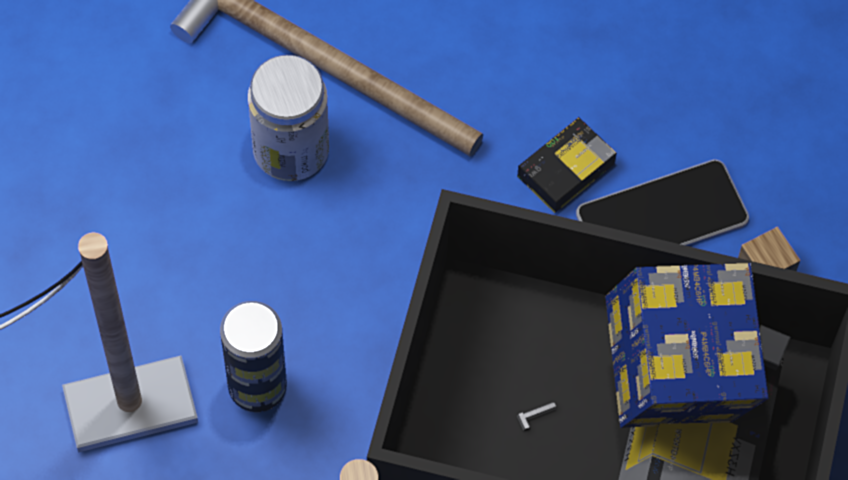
How far is the block at (772, 346) away from the phone at (673, 206)?
(A) 36 cm
(B) 21 cm
Answer: (B) 21 cm
What's the distance from my viewpoint to the jar at (289, 118)?
(A) 476 cm
(B) 228 cm
Answer: (B) 228 cm
340 cm — is the block at (772, 346) closer than that to the camera?
(A) Yes
(B) No
Answer: (A) Yes
distance camera the surface at (131, 305)
(A) 50 cm
(B) 234 cm
(C) 108 cm
(D) 23 cm
Answer: (B) 234 cm
Camera-to-box at (686, 345) range?
(A) 643 cm
(B) 212 cm
(C) 369 cm
(D) 122 cm
Answer: (B) 212 cm
In this image, is the surface at (644, 249) over 400 cm away from the camera?
(A) Yes
(B) No
Answer: (B) No
What's the distance from my viewpoint to the surface at (831, 457)?
(A) 407 cm
(B) 114 cm
(C) 216 cm
Answer: (C) 216 cm
